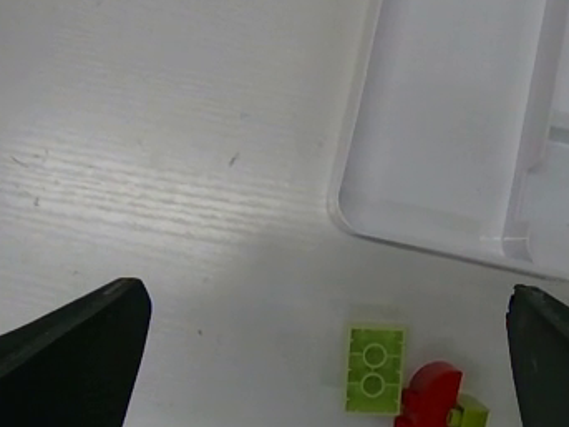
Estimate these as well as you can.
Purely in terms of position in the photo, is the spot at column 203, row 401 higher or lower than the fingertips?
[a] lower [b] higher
[a] lower
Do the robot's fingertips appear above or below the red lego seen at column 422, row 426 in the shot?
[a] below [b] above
[b] above
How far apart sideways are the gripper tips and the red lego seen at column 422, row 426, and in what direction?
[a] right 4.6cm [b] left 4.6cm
[a] right 4.6cm
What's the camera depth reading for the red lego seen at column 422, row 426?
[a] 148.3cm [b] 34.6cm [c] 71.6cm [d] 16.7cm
[b] 34.6cm
